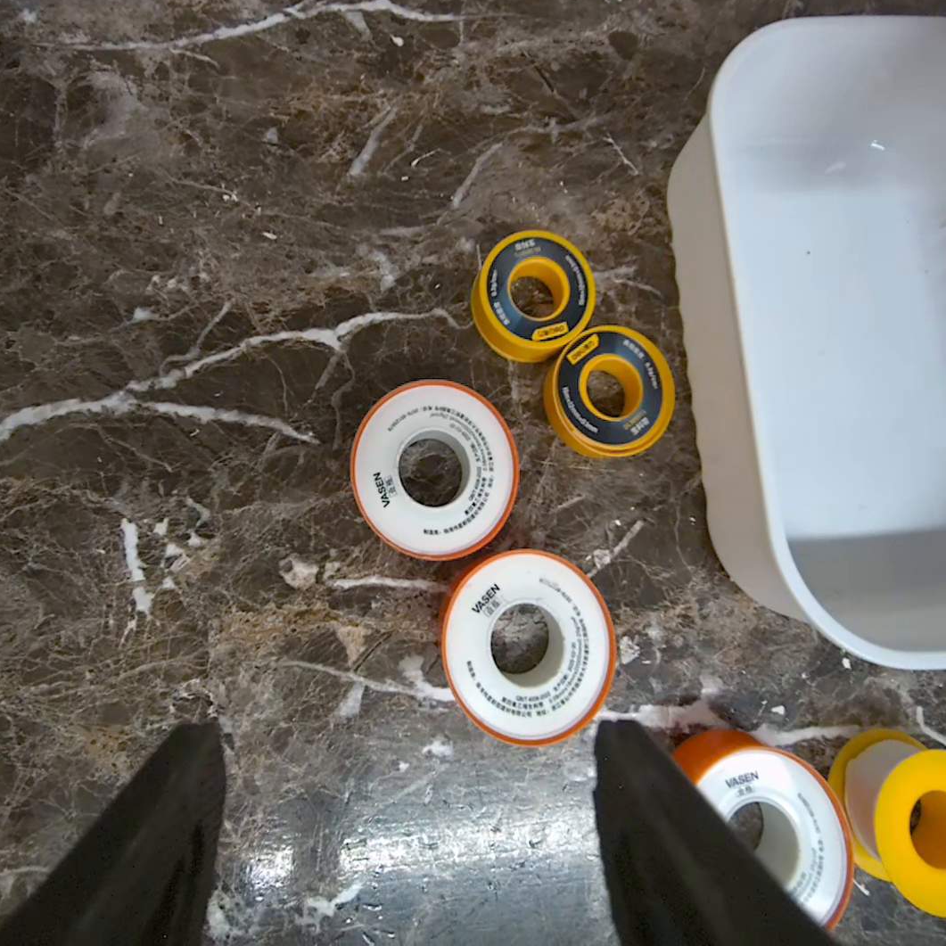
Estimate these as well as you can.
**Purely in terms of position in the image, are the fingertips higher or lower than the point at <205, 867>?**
Higher.

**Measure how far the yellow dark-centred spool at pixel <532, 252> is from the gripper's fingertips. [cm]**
22.9 cm.

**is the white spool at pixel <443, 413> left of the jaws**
No.

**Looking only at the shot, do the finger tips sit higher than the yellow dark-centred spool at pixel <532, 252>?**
No.

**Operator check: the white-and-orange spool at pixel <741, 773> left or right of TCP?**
Right.

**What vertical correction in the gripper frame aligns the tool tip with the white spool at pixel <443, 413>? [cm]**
Down 3.1 cm.

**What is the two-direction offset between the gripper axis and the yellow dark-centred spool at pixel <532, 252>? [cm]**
Right 6.0 cm, up 2.3 cm.

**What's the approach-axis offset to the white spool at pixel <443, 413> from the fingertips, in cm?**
16.9 cm.

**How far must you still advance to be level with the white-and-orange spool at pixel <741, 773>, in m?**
0.091 m.

